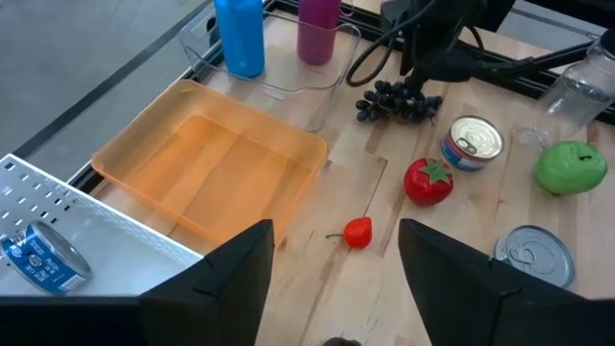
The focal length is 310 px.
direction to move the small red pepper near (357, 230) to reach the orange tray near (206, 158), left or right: left
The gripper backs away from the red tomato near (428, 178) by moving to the left.
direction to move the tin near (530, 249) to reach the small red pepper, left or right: left
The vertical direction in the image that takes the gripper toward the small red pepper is down.
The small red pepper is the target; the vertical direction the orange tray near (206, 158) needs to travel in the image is down.
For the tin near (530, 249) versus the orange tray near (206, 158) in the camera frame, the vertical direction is down.
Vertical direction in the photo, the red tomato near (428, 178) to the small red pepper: down.
